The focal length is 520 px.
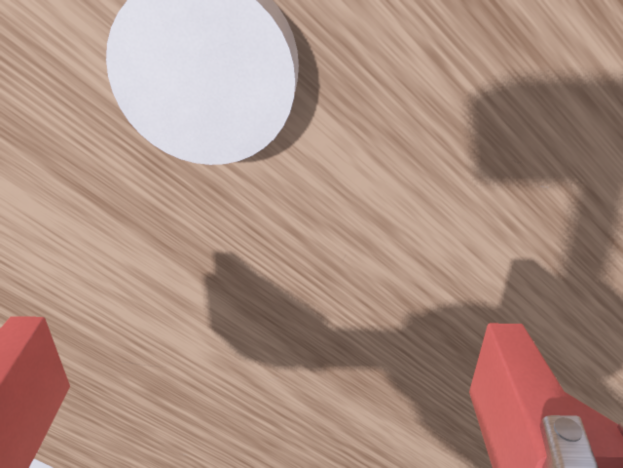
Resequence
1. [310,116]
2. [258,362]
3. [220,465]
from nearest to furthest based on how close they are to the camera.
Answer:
[310,116] → [258,362] → [220,465]

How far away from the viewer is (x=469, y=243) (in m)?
0.186

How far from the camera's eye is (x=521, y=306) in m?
0.201

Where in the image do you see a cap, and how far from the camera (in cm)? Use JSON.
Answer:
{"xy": [203, 75], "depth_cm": 14.1}

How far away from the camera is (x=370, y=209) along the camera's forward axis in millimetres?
180

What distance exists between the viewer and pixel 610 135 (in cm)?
16.1

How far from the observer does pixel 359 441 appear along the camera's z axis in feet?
0.830

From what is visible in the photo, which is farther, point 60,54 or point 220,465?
point 220,465

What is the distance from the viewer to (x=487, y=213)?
17.9 centimetres

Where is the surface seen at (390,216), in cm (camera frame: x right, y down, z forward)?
(2.8, -0.6, 18.1)

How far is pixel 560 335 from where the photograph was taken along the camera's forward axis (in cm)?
20.9

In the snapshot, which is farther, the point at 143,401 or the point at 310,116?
the point at 143,401

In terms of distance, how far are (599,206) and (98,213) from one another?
0.175 m

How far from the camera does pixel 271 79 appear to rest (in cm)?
14.1

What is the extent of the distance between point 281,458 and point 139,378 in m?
0.085

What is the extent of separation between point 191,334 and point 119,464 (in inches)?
4.32

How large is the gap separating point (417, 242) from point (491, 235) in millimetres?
26

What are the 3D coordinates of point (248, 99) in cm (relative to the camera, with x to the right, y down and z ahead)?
(-1.8, -3.7, 14.4)
